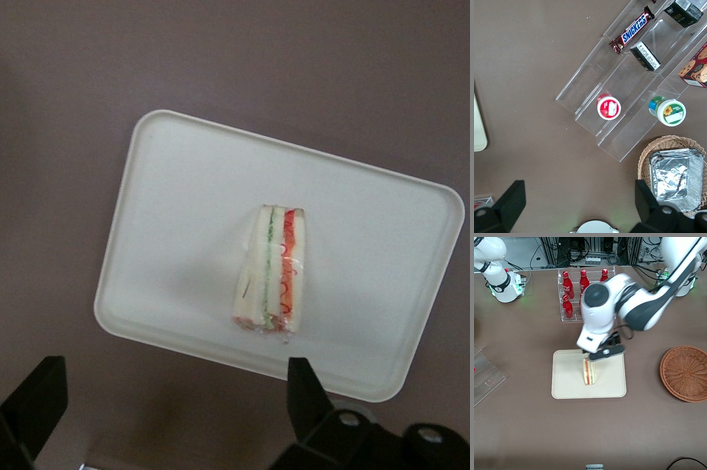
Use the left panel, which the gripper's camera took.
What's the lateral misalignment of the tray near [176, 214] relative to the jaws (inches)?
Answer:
0.9 left
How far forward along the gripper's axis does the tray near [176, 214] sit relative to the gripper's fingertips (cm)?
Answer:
27.3
